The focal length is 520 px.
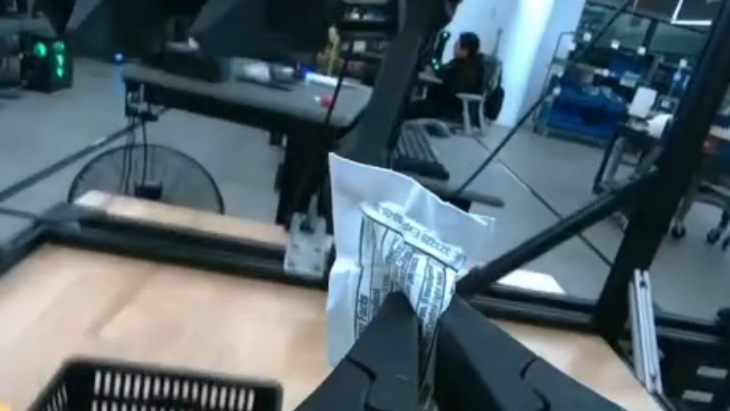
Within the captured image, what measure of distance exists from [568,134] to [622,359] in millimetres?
4826

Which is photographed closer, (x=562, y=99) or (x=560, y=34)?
(x=560, y=34)

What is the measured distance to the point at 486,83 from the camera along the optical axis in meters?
4.393

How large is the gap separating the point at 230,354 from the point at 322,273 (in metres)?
0.179

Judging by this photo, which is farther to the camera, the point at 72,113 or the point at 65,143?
the point at 72,113

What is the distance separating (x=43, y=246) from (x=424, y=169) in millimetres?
661

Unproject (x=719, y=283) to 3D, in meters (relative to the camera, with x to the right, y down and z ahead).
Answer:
(2.271, 0.498, 3.220)

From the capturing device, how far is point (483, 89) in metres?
4.399

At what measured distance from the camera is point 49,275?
0.547 m

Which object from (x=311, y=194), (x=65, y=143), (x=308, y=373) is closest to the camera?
(x=308, y=373)

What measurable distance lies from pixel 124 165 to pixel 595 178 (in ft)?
13.998

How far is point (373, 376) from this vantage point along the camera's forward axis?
0.224 feet

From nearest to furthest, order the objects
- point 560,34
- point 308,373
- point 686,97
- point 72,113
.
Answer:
point 308,373 → point 686,97 → point 72,113 → point 560,34

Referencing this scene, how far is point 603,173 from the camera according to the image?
4838 mm

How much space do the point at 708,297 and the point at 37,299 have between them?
343.2 centimetres

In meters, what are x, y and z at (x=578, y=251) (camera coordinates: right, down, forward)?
(1.466, 0.317, 3.495)

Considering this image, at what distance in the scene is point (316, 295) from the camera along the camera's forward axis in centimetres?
62.9

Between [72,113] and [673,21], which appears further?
[673,21]

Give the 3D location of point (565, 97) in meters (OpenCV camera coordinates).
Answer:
(1.968, -1.055, 5.029)

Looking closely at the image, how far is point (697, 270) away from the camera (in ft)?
11.024

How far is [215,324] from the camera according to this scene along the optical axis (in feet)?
1.733

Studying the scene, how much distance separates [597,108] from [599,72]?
13.46 inches

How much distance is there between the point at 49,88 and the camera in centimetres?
417.2
